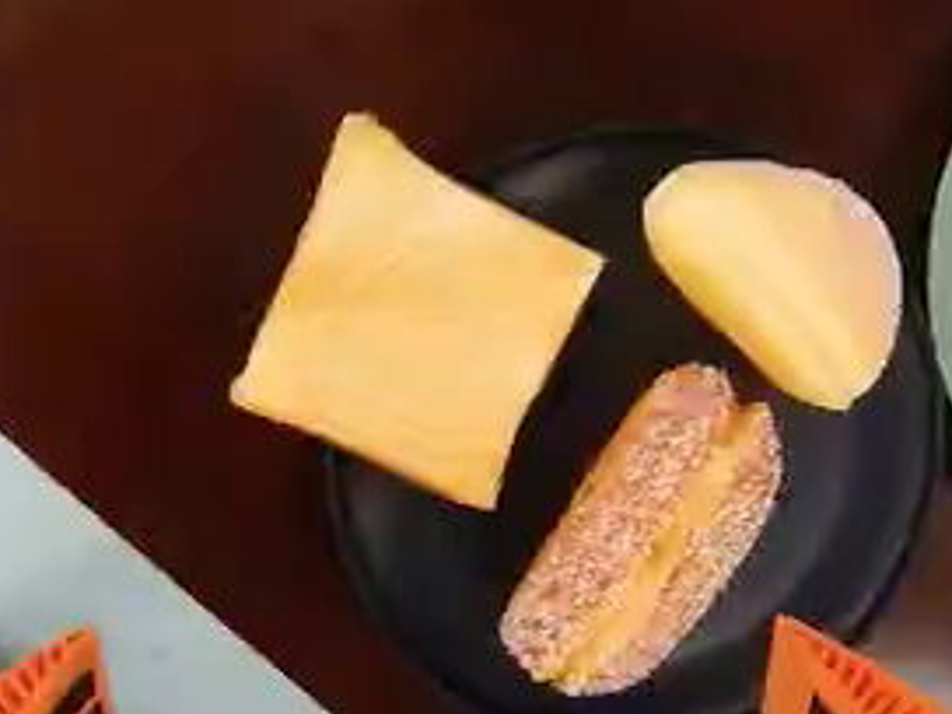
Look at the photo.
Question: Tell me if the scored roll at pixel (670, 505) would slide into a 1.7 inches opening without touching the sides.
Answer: No.

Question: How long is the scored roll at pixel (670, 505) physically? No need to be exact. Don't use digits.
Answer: Five inches.

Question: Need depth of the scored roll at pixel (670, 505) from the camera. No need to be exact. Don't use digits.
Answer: Twelve inches.

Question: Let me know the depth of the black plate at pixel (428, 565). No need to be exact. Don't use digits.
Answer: Fourteen inches.

